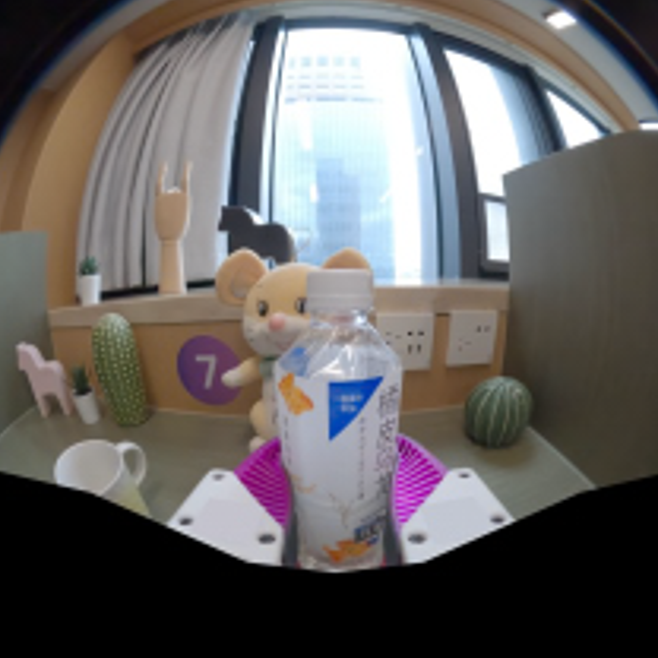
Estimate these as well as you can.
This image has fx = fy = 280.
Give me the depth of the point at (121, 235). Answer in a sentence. It's about 59.6 cm away.
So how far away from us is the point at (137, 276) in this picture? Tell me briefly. Estimated at 62.4 cm.
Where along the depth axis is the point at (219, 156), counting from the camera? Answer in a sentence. I'd say 65.4 cm.
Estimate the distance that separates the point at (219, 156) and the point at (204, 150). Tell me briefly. Around 5.9 cm.
